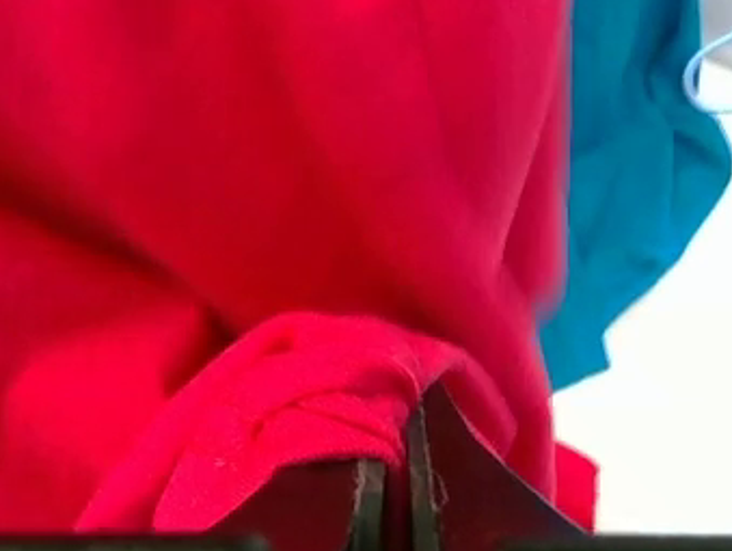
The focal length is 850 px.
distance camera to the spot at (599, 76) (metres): 0.625
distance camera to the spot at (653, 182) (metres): 0.658
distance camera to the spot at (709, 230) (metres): 0.661
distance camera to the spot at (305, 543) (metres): 0.077
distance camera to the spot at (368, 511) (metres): 0.087
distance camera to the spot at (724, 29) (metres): 0.786
